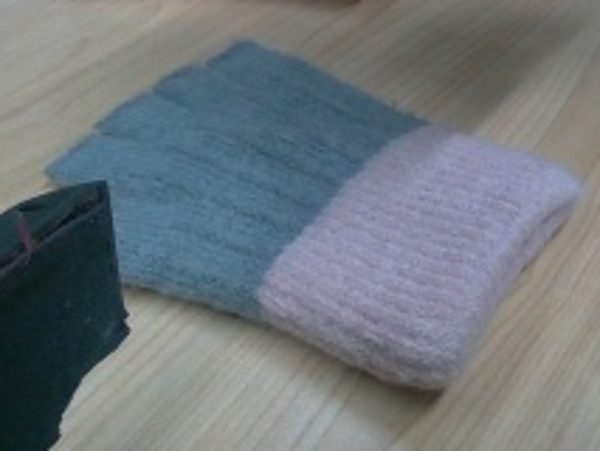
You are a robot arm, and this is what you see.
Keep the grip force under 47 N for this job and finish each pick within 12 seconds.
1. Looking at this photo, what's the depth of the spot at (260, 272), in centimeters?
15.5
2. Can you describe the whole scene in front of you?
A soft knitted item, blue-grey with a thick pale pink cuff, is lying on a light wood-grain surface. A dark, angular object with a jagged edge comes into view at the left. The picture is slightly blurry, and there is a soft shadow on the surface behind the knitted item.
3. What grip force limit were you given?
Under 47 N
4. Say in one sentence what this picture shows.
A blue-grey knitted item that looks like a fingerless glove, with a pale pink ribbed cuff, lies flat on a light wood-grain surface.
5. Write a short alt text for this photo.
Blue-grey and pink knitted handwear on a pale wooden surface.
